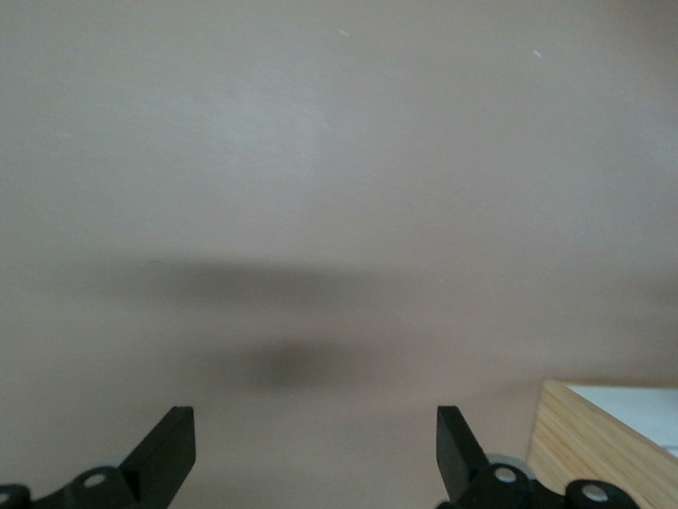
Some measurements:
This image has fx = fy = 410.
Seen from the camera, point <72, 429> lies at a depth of 32.2 centimetres.
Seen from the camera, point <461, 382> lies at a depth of 37.9 centimetres.
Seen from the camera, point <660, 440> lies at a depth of 32.4 centimetres.
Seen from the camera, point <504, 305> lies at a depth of 37.5 centimetres.
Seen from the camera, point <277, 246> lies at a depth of 32.8 centimetres.
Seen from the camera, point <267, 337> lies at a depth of 33.8 centimetres.
